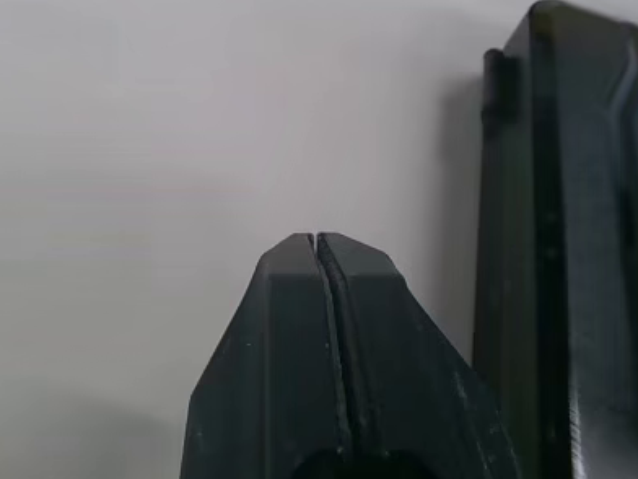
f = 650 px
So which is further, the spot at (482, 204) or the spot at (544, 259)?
spot at (482, 204)

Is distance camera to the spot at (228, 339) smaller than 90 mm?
yes

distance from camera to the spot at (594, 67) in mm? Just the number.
185

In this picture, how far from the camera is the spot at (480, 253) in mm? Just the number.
169

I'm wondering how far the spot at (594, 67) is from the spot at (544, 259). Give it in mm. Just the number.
73

